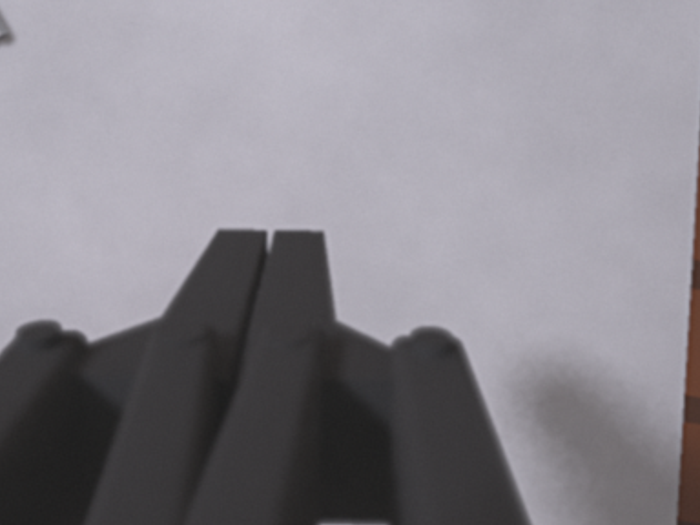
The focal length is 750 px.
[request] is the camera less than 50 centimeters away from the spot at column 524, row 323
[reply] yes
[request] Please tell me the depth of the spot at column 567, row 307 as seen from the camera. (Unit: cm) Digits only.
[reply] 23.0
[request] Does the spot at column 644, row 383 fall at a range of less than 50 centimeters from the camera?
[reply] yes
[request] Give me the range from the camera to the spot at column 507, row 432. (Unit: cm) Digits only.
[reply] 24.4
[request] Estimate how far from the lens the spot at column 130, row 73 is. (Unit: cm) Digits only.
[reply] 22.3
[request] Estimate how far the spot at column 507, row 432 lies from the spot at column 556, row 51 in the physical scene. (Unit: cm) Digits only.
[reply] 11.8
